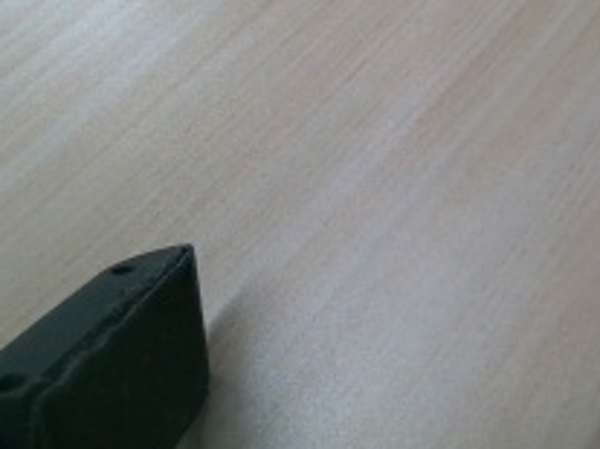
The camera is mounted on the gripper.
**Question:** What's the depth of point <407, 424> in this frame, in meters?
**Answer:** 0.097 meters

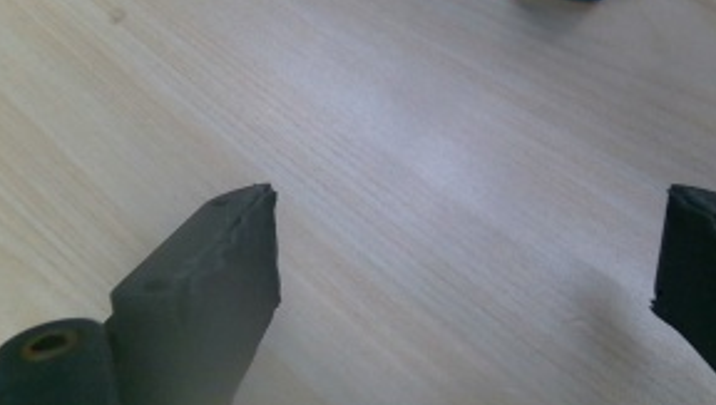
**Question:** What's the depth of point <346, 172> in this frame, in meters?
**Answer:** 0.150 meters

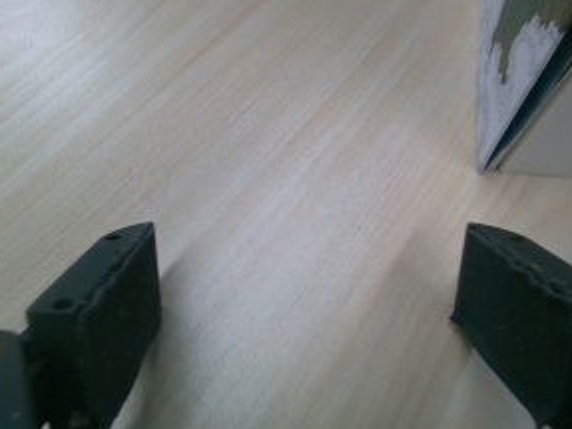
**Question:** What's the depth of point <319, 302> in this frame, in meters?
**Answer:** 0.109 meters

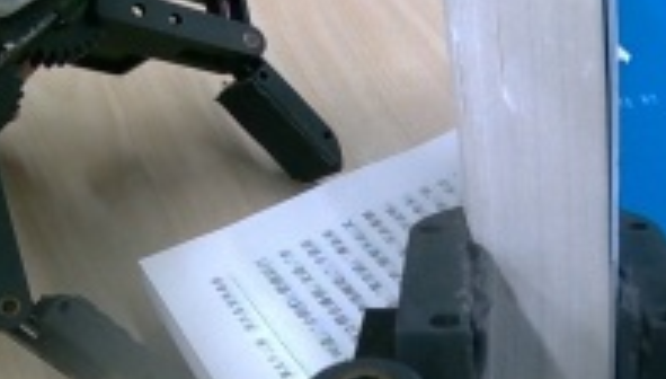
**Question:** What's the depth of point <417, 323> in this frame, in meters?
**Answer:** 0.076 meters

